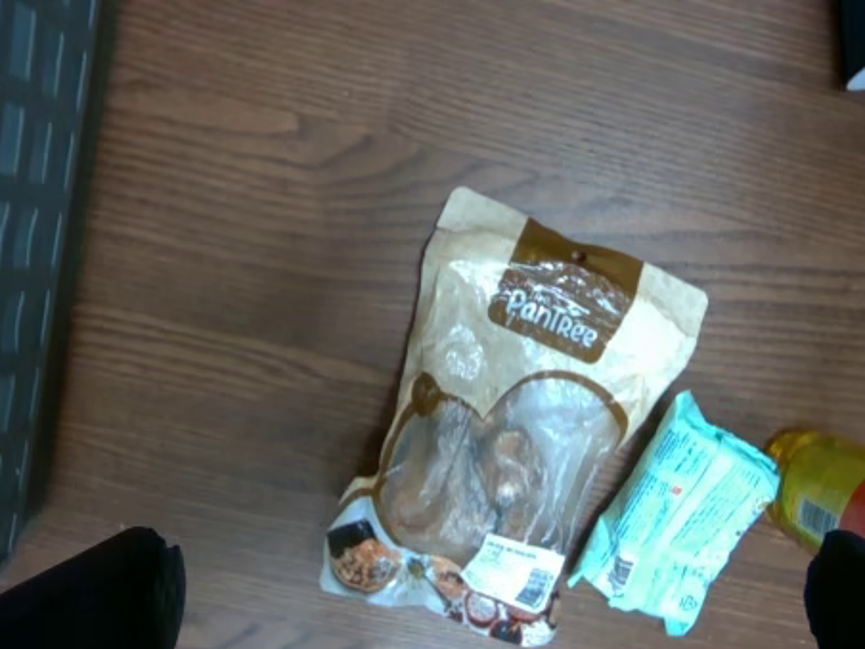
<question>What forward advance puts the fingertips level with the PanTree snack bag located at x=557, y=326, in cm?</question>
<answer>About 23.2 cm.</answer>
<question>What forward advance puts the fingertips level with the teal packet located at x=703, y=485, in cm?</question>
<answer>About 19.7 cm.</answer>
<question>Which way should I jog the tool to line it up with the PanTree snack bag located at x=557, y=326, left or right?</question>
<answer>Right.</answer>
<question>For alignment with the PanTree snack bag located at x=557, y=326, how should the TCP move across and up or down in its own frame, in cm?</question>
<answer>Right: 4.4 cm, down: 6.4 cm.</answer>
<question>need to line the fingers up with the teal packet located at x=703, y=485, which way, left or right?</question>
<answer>Right.</answer>
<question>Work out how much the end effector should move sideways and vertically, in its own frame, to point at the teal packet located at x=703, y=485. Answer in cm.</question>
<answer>Right: 12.4 cm, down: 14.2 cm.</answer>
